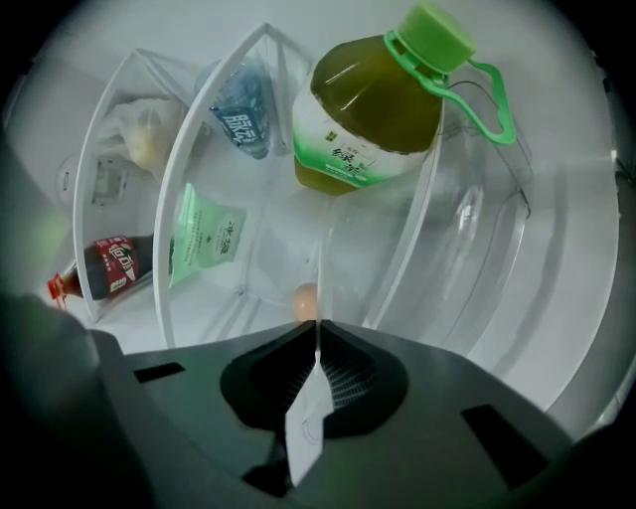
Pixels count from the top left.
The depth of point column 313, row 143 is 10.1 centimetres.
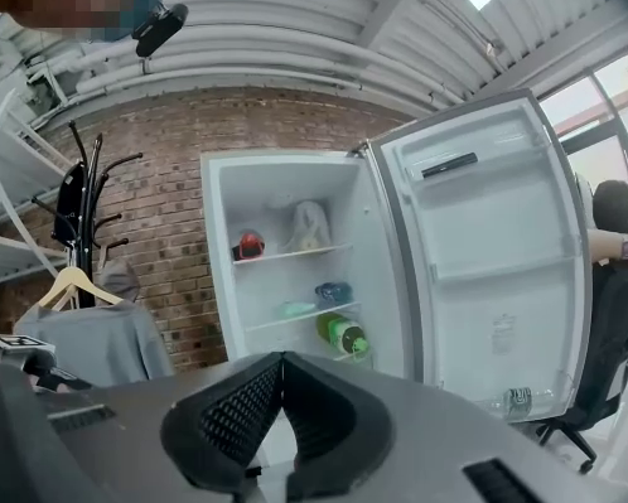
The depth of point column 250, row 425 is 6.7 centimetres.
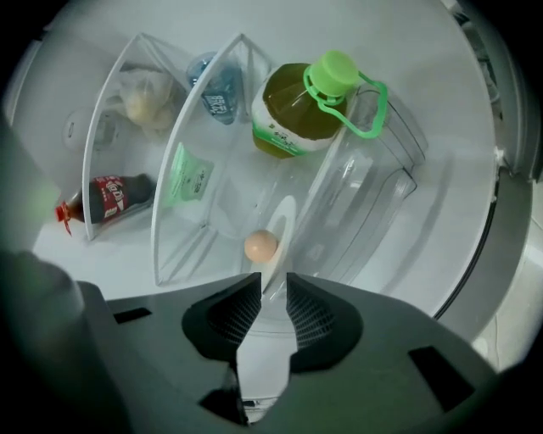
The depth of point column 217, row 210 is 41.9 centimetres.
